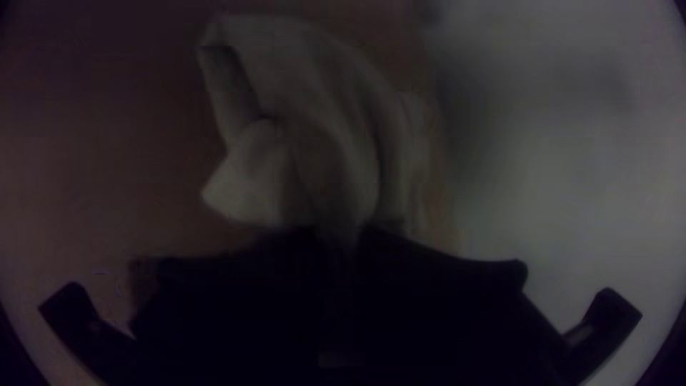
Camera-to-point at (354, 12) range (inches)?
Approximately 8.8 inches.
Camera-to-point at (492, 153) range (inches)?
Approximately 18.2 inches.
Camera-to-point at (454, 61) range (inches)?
Approximately 19.9 inches.
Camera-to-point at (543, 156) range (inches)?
Approximately 15.3 inches.
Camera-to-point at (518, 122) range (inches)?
Approximately 16.7 inches.
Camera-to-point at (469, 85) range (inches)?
Approximately 19.2 inches.
